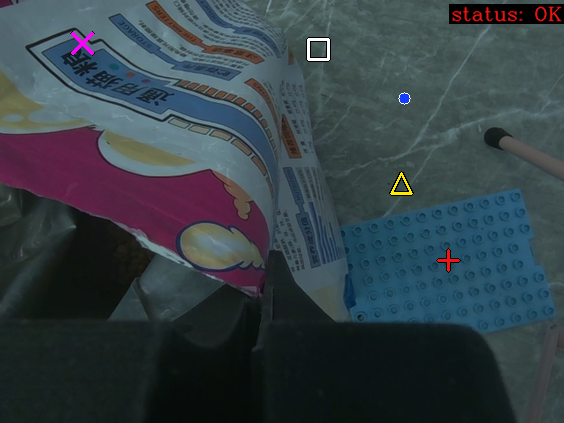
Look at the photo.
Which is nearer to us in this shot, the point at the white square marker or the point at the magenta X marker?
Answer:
point at the magenta X marker
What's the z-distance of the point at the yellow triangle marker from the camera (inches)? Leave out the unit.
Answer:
15.6
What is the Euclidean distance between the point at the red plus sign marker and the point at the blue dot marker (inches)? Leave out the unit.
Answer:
6.9
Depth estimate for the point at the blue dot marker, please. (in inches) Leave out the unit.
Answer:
16.0
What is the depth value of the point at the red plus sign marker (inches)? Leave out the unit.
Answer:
14.6
